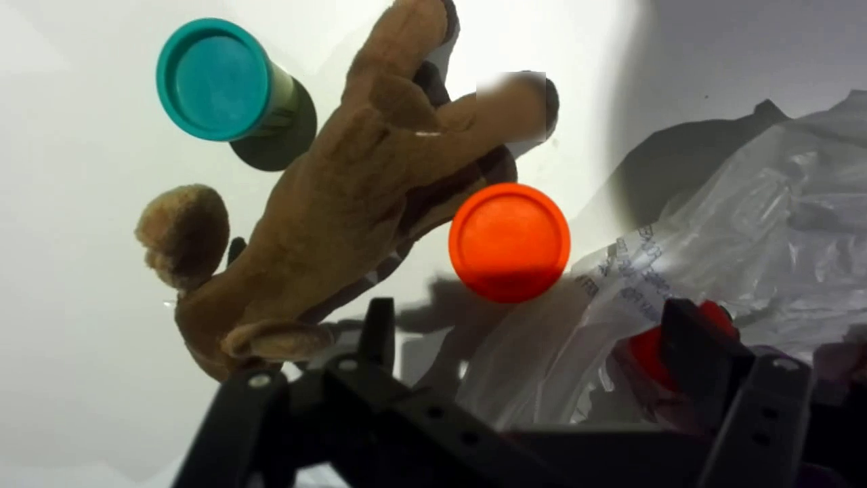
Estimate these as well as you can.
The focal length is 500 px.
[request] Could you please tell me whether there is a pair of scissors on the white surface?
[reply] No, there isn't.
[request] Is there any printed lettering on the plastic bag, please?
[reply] Yes, there is some printed lettering on the plastic bag.
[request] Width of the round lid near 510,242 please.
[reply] 5.1 centimetres.
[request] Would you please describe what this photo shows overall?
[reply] A brown plush toy lies on a white surface near two small tubs, one with a teal lid and one with an orange lid. A crumpled clear plastic bag with some printing sits on the right, with something red at its lower part. Dark gripper parts reach in from the bottom edge, and shadows fall across the scene.
